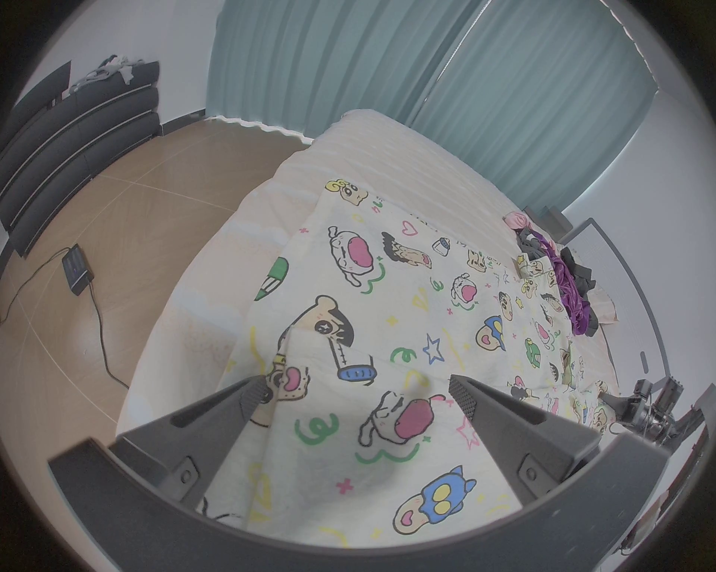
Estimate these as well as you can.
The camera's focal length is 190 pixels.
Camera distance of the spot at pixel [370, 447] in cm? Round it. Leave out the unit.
8

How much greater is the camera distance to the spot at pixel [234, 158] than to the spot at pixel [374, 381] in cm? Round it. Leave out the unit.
76

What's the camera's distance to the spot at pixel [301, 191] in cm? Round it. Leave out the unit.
20

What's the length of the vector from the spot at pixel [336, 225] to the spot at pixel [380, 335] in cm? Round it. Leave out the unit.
11

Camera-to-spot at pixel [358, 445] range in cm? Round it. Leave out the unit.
8

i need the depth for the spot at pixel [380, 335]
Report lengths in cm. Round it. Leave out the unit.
13

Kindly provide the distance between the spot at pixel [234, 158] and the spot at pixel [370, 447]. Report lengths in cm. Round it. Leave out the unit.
133

